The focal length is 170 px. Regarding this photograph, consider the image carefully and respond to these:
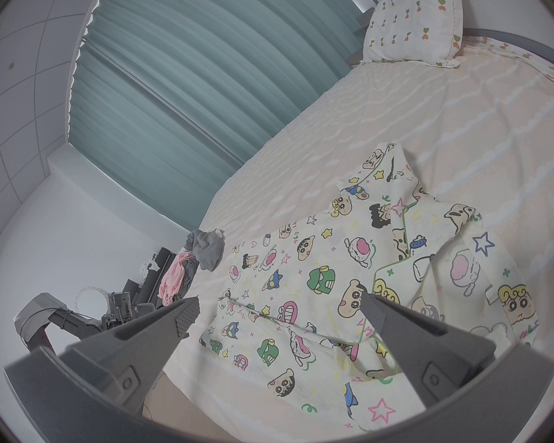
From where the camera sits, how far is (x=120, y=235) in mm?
1913

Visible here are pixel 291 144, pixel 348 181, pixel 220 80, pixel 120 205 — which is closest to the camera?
pixel 348 181

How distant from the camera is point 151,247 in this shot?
2196mm

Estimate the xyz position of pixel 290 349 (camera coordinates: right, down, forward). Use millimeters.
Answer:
(20, 188, 219)

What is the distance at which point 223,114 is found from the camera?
1338 mm

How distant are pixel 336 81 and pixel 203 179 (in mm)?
1670

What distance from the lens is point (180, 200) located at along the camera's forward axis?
2.126m

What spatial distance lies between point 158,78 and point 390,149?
1.888 metres

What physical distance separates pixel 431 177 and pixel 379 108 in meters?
0.315

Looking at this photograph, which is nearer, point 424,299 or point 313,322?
point 424,299

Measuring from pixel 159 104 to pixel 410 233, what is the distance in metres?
2.008

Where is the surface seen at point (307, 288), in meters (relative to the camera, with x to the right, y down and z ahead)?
(0.051, 0.111, 0.275)

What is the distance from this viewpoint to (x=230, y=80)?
1119mm

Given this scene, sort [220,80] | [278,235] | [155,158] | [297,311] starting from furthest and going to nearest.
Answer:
1. [155,158]
2. [220,80]
3. [278,235]
4. [297,311]

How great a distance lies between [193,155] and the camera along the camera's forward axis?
5.378ft

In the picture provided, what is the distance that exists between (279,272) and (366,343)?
0.701 ft

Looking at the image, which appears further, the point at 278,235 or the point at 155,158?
the point at 155,158

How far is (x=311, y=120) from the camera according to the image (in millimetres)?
769

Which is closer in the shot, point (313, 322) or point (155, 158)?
point (313, 322)

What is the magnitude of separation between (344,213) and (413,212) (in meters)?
0.124

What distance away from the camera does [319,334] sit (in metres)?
0.211

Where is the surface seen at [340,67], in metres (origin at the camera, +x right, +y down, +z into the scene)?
(0.503, -1.207, 1.003)

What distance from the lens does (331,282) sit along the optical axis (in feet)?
0.824
